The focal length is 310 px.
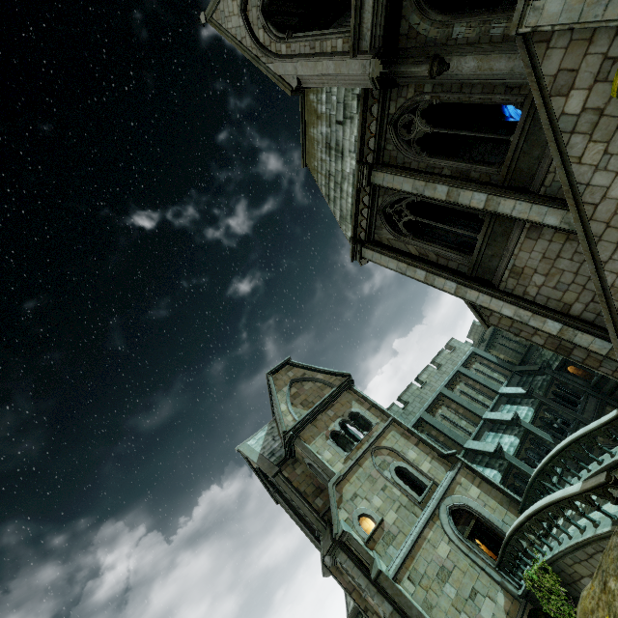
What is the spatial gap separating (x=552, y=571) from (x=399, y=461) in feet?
26.2

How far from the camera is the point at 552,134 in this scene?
657 centimetres

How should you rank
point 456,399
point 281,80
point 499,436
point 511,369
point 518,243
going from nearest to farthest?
point 518,243 < point 281,80 < point 499,436 < point 456,399 < point 511,369

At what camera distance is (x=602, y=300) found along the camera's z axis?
7238mm

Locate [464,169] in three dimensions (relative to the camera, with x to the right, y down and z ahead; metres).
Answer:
(5.27, -4.71, 10.44)

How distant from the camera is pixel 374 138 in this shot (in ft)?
39.0

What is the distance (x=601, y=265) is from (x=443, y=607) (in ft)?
50.1

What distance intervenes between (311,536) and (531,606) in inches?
465

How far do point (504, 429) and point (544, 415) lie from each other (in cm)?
315

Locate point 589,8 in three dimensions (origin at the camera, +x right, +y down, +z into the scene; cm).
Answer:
(477, -511, 525)

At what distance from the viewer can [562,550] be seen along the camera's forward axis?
1062 centimetres

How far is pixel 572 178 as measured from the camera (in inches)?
264

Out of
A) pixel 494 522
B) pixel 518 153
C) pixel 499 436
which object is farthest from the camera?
pixel 499 436

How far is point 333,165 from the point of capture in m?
15.2

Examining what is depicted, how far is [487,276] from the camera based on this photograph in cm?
1162

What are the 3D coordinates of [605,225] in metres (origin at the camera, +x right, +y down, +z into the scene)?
(6.40, -1.80, 6.66)

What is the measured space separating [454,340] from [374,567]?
21016 millimetres

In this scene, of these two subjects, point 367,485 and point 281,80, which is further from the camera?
point 367,485

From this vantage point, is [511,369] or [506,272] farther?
[511,369]

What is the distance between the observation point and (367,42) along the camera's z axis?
9.83 m

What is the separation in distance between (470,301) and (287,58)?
11848 millimetres

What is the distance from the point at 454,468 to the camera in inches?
706
